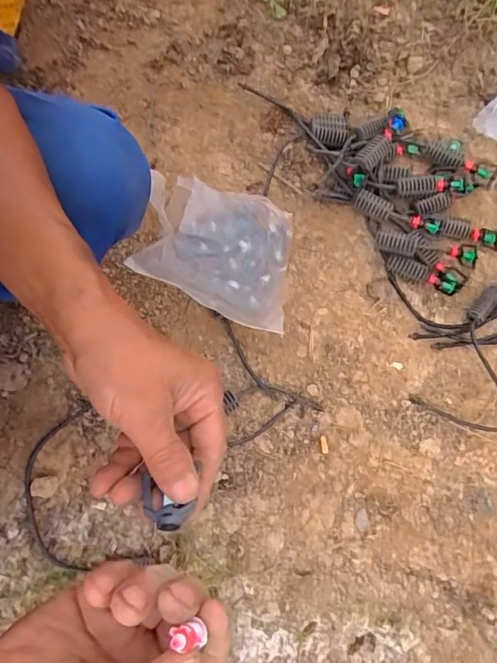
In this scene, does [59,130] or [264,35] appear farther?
[264,35]

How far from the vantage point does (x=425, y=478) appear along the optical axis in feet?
2.219

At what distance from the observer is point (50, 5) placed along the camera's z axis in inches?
29.21

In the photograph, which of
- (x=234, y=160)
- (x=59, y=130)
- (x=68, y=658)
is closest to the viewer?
(x=68, y=658)

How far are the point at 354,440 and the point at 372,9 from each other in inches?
26.23

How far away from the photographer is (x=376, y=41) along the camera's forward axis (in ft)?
2.529

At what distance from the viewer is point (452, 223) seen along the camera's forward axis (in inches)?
27.65

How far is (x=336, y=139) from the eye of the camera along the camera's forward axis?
0.715 metres

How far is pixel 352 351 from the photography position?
0.703m

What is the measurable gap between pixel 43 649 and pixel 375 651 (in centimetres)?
55.4

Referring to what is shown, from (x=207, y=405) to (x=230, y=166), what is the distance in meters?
0.535

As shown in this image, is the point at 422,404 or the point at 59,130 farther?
the point at 422,404

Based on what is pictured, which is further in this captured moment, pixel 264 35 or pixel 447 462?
pixel 264 35

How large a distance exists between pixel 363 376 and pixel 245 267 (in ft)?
0.756

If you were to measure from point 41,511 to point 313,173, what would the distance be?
62.4 centimetres

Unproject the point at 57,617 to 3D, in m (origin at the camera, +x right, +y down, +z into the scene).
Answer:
(-0.095, 0.143, 0.242)

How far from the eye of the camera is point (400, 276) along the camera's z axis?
0.710 meters

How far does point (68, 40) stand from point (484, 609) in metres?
1.014

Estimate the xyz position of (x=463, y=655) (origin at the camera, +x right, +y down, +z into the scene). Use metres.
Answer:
(0.283, 0.427, 0.638)

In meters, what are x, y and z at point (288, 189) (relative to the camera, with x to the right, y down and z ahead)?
(0.062, -0.219, 0.747)

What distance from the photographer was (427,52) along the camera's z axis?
0.775m

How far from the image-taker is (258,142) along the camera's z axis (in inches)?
29.59

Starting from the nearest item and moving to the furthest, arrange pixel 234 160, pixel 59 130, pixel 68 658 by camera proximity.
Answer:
pixel 68 658, pixel 59 130, pixel 234 160
